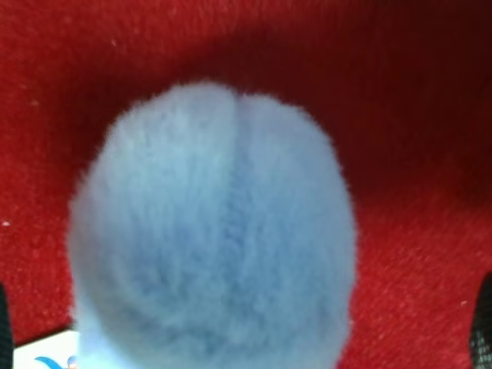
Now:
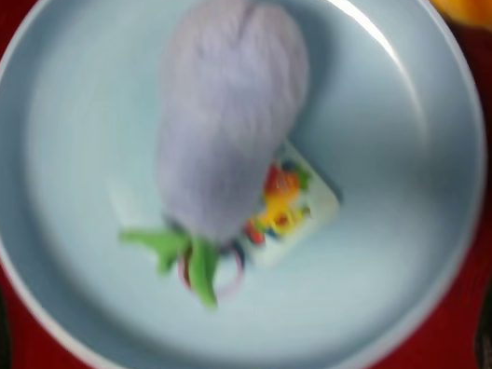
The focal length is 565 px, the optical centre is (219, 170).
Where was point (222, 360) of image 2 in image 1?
out of view
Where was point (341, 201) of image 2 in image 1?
out of view
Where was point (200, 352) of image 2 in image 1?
out of view
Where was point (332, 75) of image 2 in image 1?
out of view
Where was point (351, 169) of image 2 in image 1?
out of view
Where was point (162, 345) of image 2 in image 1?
out of view
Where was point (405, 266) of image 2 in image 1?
out of view
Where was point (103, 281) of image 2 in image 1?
out of view
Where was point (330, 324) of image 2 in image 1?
out of view
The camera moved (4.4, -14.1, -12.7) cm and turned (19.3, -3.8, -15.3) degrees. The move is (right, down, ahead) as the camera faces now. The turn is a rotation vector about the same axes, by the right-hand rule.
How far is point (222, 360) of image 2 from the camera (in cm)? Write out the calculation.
In image 1: out of view, so can't triangulate
Depth ≈ 26.1 cm
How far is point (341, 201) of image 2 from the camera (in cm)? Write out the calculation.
In image 1: out of view, so can't triangulate
Depth ≈ 26.9 cm
